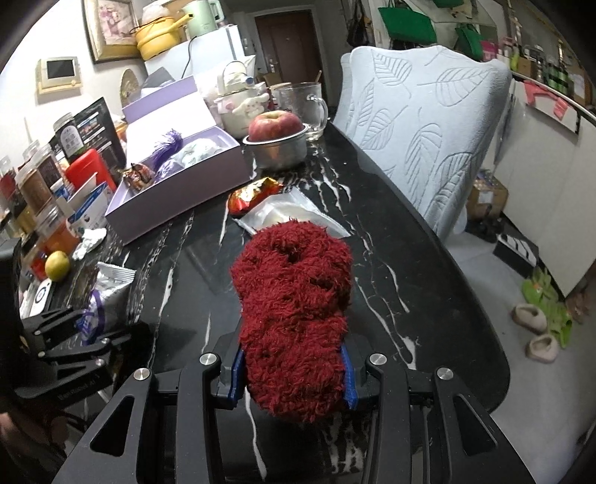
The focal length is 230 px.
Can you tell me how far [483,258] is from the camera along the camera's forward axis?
0.939 metres

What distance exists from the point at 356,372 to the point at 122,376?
0.642 feet

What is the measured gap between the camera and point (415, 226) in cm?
20.2

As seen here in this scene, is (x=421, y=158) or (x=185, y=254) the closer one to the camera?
(x=185, y=254)

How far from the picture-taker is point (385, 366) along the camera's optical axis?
71mm

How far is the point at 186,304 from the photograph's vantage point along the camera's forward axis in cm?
18.6

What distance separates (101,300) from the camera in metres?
0.130

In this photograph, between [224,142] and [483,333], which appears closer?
[483,333]

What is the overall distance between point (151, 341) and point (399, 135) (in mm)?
481

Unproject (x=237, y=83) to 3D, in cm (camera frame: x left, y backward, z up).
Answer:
(11.8, -37.9, 36.3)

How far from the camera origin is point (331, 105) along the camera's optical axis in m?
3.189

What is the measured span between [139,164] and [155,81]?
0.449m

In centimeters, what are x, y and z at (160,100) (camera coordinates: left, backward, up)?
(36.5, -44.6, 42.2)

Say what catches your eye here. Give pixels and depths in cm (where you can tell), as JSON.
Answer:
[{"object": "padded chair", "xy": [428, 142], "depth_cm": 29.2}, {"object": "glass mug", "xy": [304, 104]}, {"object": "yellow fruit", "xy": [58, 265]}]

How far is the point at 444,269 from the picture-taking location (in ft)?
0.537

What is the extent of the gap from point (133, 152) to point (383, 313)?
56.3 centimetres

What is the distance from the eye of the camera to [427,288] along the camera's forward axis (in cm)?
15.6

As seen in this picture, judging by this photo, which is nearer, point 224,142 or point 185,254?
point 185,254
